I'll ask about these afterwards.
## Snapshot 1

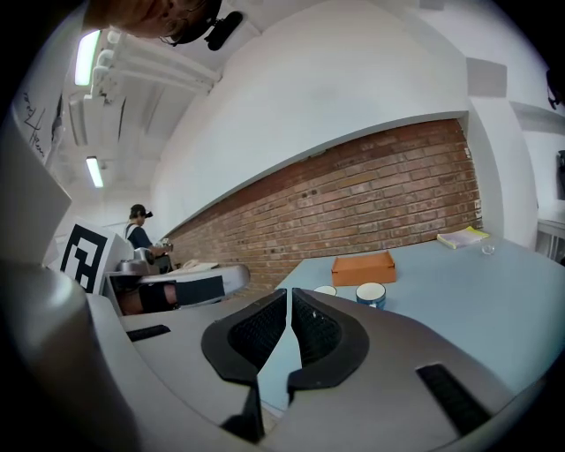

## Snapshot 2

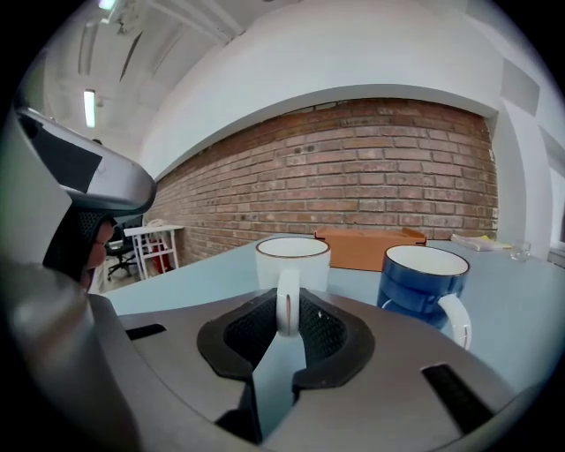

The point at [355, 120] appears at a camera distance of 49.5 centimeters.
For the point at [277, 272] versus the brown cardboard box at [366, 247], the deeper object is the brown cardboard box at [366, 247].
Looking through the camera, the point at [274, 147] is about 69.3 centimeters away.
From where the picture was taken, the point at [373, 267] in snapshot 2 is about 23.9 centimeters away.
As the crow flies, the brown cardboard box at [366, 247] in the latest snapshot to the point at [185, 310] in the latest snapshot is 28.7 centimeters.
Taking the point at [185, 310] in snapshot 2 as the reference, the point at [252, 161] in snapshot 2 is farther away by 70.5 centimeters.
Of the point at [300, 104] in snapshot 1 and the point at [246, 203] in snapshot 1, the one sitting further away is the point at [246, 203] in snapshot 1.
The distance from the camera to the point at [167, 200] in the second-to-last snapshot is 202.8 centimeters.
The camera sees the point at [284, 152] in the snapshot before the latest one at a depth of 74.5 centimeters.
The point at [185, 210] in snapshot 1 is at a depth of 158.0 centimeters.
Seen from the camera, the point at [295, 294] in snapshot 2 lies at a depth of 9.5 centimeters.
